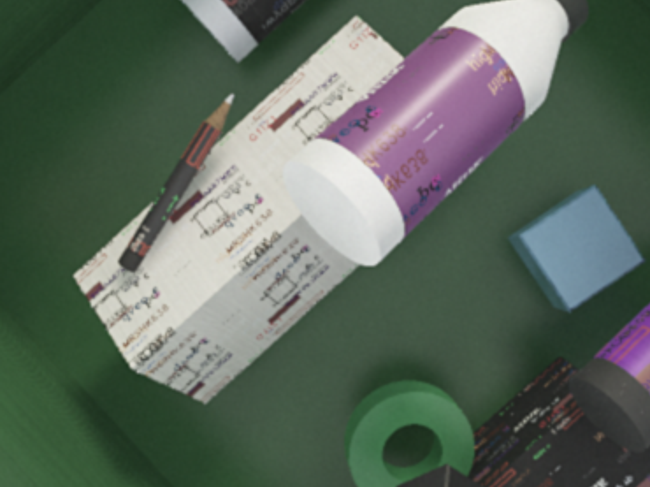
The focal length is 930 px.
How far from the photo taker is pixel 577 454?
1.501 ft

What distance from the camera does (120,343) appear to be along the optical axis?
0.467 metres

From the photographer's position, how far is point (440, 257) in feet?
1.785

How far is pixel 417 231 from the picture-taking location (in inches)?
21.47

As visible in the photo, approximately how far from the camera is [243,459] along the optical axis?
0.550m

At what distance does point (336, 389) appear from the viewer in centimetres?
54.7

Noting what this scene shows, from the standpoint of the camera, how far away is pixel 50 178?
0.561 meters

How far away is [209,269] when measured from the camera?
1.519ft

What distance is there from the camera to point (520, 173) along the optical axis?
54.2cm
